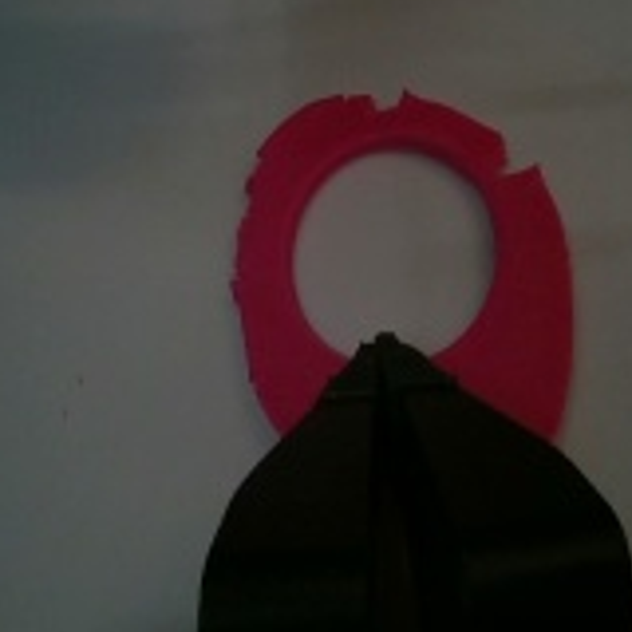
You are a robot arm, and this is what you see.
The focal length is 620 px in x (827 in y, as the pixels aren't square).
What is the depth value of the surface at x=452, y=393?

0.114 meters

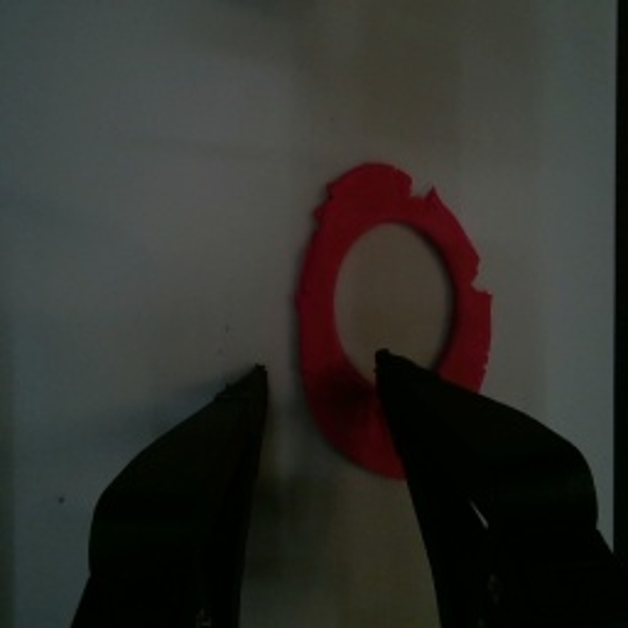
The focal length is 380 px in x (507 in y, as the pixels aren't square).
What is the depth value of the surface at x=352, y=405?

0.153 meters

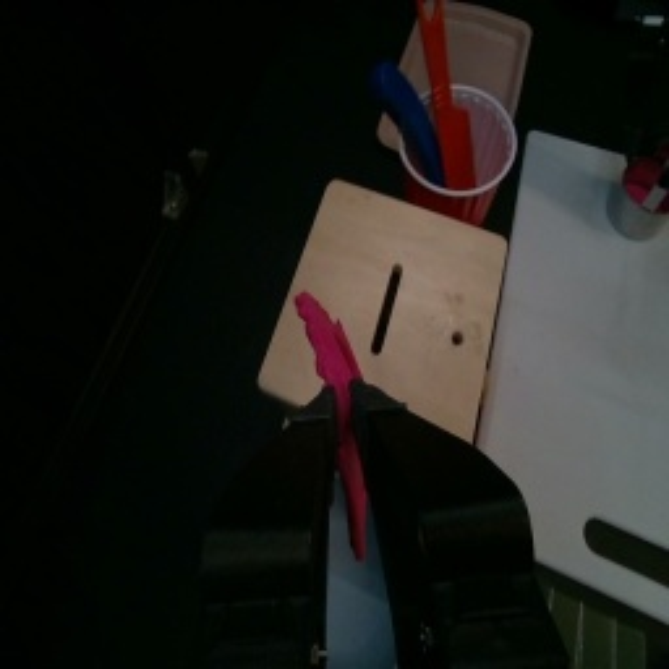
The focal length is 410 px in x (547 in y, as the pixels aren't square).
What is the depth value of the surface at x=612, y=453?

0.366 meters

